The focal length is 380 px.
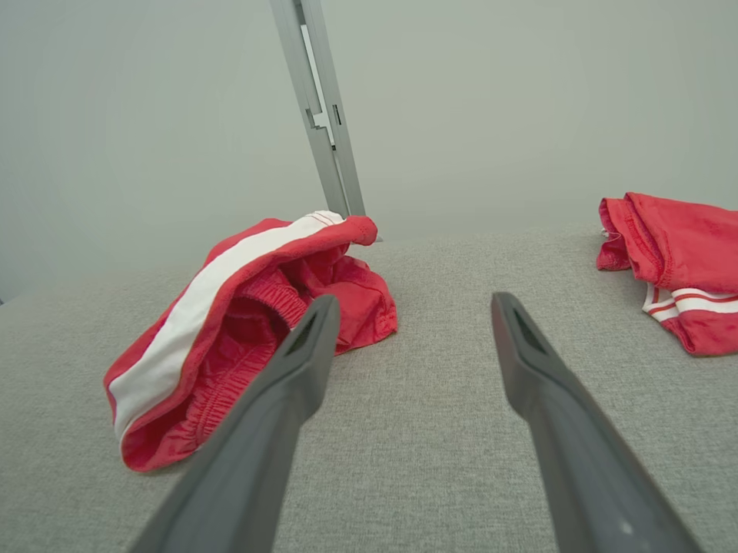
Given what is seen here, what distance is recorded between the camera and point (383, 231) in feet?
2.638

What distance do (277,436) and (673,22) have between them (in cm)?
80.4

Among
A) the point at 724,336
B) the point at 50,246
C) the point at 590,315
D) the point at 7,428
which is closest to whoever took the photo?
the point at 724,336

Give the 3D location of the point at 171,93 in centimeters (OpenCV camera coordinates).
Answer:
(-36.7, -34.2, 73.0)

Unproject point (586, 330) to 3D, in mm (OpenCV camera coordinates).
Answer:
(156, 39, 259)

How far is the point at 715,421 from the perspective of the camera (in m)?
0.184

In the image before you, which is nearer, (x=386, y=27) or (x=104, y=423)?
(x=104, y=423)

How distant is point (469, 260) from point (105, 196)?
845 millimetres

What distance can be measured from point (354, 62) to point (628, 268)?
55.5cm

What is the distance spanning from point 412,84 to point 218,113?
0.368 m

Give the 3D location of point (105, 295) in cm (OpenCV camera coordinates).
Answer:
(-32.2, 2.3, 48.9)

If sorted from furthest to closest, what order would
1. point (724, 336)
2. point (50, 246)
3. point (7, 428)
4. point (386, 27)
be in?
point (50, 246)
point (386, 27)
point (7, 428)
point (724, 336)

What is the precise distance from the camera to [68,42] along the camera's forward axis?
0.712m

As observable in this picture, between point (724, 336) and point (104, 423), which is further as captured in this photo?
point (104, 423)

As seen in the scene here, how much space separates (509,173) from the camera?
70.0 cm

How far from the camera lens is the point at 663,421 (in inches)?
7.51

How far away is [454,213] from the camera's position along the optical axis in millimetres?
759

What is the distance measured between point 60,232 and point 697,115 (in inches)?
52.89

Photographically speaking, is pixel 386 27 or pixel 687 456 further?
pixel 386 27

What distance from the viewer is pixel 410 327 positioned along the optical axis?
0.987 ft

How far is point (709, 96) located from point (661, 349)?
627mm

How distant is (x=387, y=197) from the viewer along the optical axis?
2.514ft

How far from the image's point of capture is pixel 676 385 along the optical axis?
0.207m
